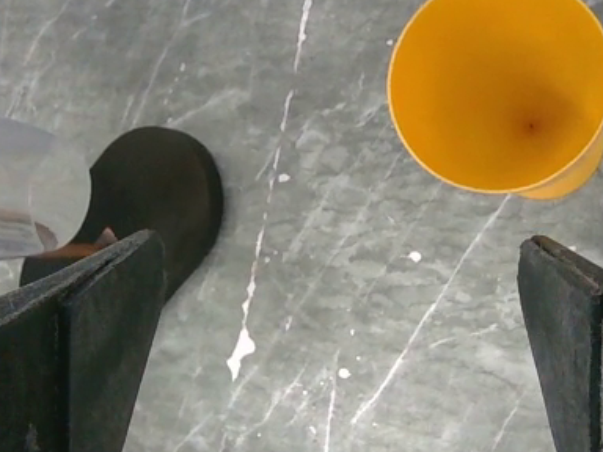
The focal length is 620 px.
1. How long would a straight line from pixel 145,116 to pixel 157,22 be? Give it in mm. Digits only.
77
2. Please determine how far apart pixel 292,408 and pixel 589,184 are. Give it in mm. Digits only.
250
3. Tell me the distance from the viewpoint to pixel 157,22. Give it in mm. Digits only.
500
4. Would pixel 197,149 be more than 200 mm from the camera in this shot?
Yes
5. More than 57 mm between the camera and pixel 536,335?
Yes
